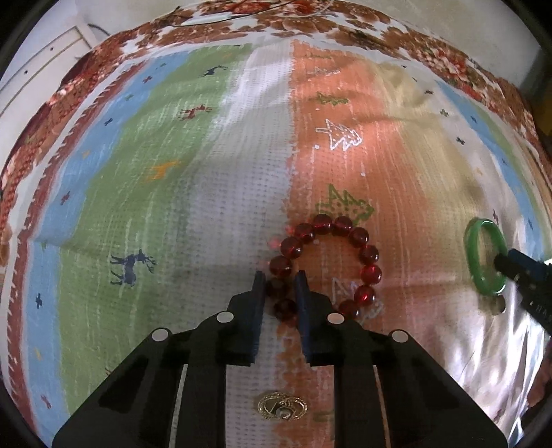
> If you measured straight from pixel (x=441, y=130) to pixel (x=281, y=290) with a ruler, what would you get?
about 27.5 centimeters
> distance from camera to pixel (x=267, y=335)?
about 10.6 centimeters
> What is the true 3D distance from pixel (x=433, y=352) to pixel (x=218, y=113)?
about 27.1 centimeters
> Pixel (x=397, y=102) nearer to the lens than pixel (x=148, y=238)? Write 1 for yes and 0 for no.
0
